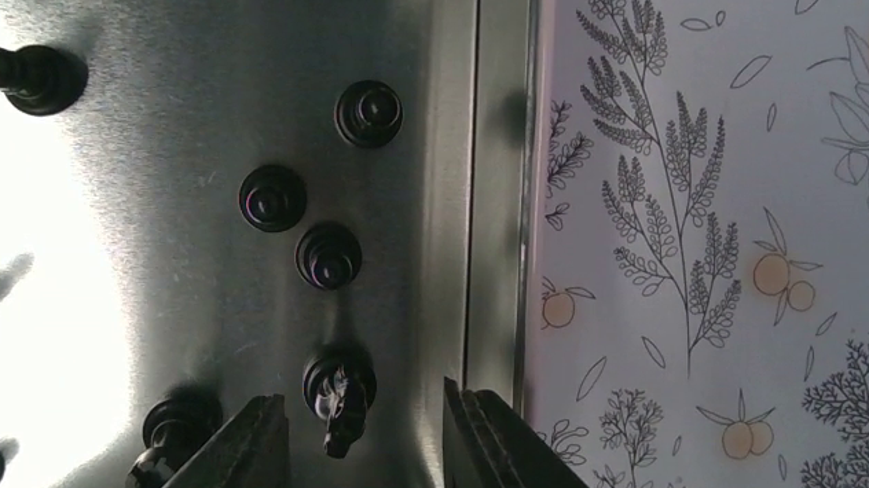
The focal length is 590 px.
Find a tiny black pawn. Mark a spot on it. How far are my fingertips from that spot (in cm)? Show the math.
Where the fingertips would meet: at (379, 426), depth ≈ 9.5 cm
Tiny black pawn: at (37, 74), depth ≈ 12.5 cm
Ahead = object depth - fingertip depth = 12.5 - 9.5 = 3.0 cm
Right of the fingertips ≈ -7.2 cm
Down from the fingertips ≈ -6.4 cm
Straight-line distance = √(ahead² + right² + down²) = √(3.0² + (-7.2)² + (-6.4)²) = 10.1 cm
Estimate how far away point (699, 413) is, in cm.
16.2
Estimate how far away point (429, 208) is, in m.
0.15
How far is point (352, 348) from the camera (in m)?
0.15
